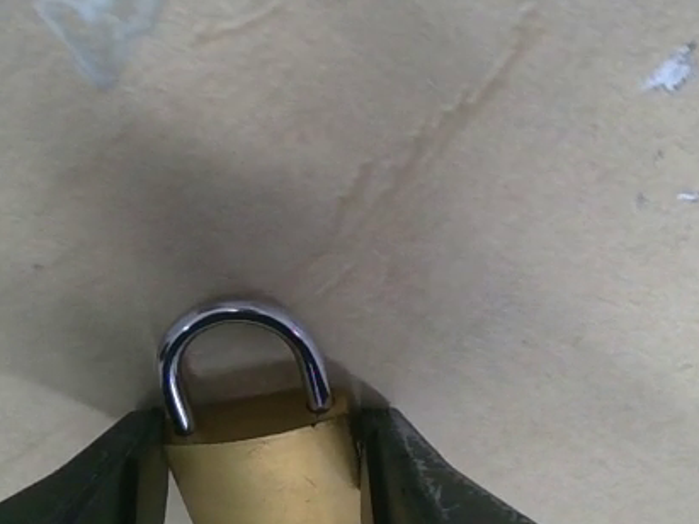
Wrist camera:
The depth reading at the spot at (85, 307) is five inches.
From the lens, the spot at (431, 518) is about four inches away.
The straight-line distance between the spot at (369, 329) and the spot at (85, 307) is two inches.
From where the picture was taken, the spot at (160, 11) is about four inches away.
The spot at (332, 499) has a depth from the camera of six inches.
